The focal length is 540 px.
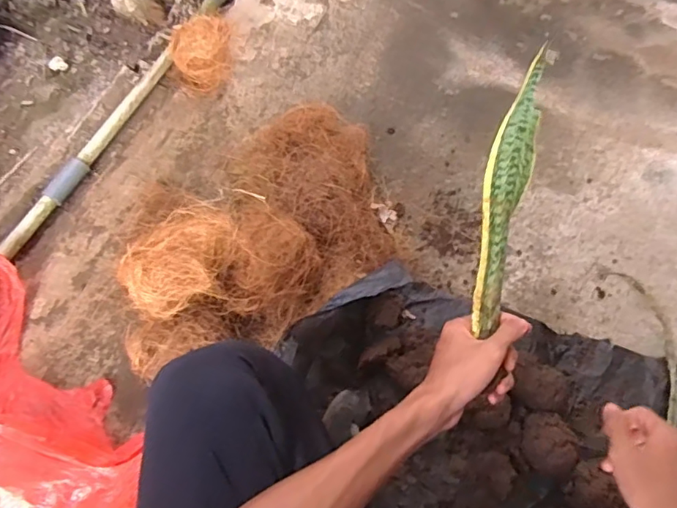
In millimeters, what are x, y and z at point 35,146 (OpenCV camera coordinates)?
(-487, -174, 871)

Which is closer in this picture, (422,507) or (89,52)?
(422,507)

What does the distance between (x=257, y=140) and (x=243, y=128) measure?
0.201 ft

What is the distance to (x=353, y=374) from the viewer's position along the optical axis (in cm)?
69.1

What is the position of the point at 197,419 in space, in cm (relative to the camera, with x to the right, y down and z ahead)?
(-11.9, 14.0, 45.6)

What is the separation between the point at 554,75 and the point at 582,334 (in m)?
0.47

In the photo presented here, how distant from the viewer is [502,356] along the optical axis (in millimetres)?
460

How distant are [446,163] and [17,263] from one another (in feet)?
2.11

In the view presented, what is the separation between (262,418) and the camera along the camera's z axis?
438 millimetres

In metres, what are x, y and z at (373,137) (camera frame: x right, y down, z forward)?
(0.056, -0.184, 0.843)

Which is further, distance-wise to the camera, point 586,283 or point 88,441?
point 586,283

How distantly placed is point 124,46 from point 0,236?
41.6 cm

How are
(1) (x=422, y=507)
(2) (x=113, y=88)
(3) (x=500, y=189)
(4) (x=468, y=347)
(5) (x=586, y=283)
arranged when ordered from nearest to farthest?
(4) (x=468, y=347) → (3) (x=500, y=189) → (1) (x=422, y=507) → (5) (x=586, y=283) → (2) (x=113, y=88)

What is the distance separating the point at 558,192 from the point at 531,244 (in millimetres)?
100

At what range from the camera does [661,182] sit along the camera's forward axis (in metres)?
0.83

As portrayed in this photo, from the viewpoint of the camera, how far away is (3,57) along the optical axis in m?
0.93

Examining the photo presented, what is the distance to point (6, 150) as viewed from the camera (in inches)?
33.90

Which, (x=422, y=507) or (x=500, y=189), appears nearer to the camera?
(x=500, y=189)

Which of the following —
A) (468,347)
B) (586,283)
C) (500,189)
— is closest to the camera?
(468,347)

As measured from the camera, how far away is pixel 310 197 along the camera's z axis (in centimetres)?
72.8

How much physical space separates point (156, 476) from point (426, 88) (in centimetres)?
72.0

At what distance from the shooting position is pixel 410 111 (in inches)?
34.91

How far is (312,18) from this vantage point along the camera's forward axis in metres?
0.98
